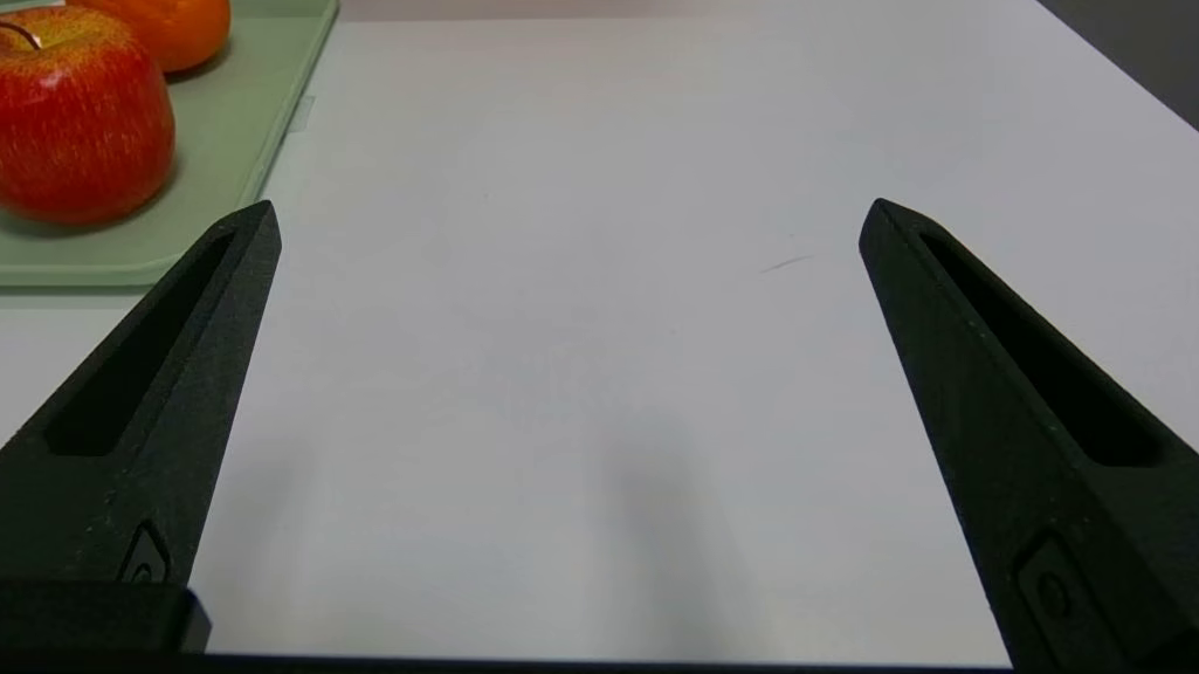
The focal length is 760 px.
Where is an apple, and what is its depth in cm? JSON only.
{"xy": [41, 78], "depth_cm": 24.7}
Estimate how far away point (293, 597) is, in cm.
18.6
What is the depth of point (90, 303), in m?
0.26
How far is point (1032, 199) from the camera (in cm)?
29.7
